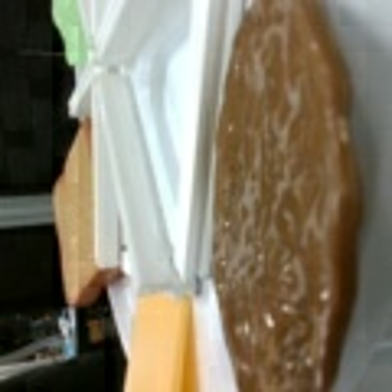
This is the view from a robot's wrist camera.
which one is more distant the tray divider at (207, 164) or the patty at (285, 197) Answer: It's the tray divider.
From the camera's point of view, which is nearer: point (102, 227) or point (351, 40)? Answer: Point (351, 40) is closest.
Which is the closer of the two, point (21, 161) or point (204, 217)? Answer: Point (204, 217), it seems.
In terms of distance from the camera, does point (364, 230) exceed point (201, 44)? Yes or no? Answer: No.
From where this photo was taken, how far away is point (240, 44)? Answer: Around 95 mm.
